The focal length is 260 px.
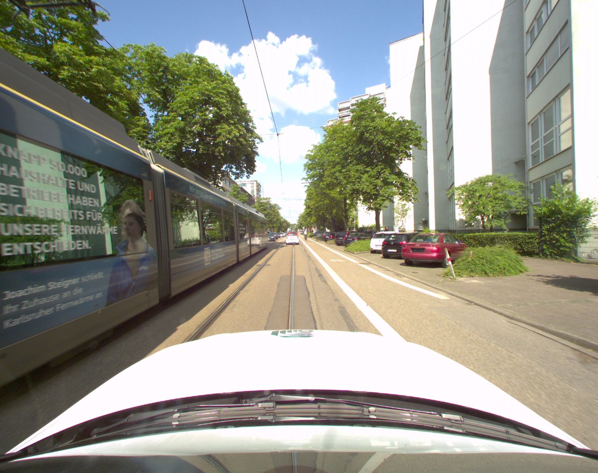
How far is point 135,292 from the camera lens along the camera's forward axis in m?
4.02

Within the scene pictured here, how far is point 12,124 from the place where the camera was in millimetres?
2288

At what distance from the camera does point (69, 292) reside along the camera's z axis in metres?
2.82

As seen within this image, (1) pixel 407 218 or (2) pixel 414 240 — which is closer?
(2) pixel 414 240

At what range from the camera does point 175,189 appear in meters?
5.55

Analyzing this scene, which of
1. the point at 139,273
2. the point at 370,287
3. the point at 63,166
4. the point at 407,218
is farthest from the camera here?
the point at 407,218

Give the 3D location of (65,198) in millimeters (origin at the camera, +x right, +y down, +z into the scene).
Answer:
(-2633, -424, 2788)

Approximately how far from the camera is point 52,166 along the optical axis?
269cm

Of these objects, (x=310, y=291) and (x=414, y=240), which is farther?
(x=414, y=240)

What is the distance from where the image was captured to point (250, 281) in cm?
830

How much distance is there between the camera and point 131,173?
4.08m

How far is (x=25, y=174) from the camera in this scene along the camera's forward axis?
2.40 m

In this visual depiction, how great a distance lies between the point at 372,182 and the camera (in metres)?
18.5

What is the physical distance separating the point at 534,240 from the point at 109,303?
16.2 metres

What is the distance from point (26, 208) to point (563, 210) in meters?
16.1

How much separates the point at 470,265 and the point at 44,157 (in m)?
10.5

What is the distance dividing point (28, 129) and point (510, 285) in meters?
9.46

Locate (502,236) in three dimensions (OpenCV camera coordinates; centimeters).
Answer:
(1078, 2, 1423)

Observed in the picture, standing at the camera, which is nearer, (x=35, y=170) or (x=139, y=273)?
(x=35, y=170)

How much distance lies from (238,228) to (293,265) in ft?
10.2

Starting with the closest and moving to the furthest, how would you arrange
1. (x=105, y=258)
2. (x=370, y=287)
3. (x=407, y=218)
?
(x=105, y=258) < (x=370, y=287) < (x=407, y=218)

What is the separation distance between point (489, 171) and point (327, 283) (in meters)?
18.2

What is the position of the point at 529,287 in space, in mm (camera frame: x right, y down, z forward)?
(5676, 1232, 6672)
